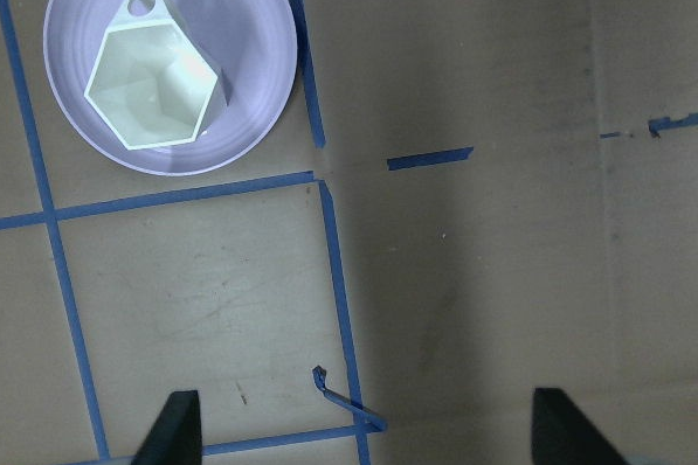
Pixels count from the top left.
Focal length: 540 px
the move, not forward, that aims the claw at the handle located at [143, 1] in cm?
Left: 13.7 cm, then up: 17.0 cm
How far in front of the end effector tip, along its axis, is the handle located at [143, 1] in cm?
22.3 cm
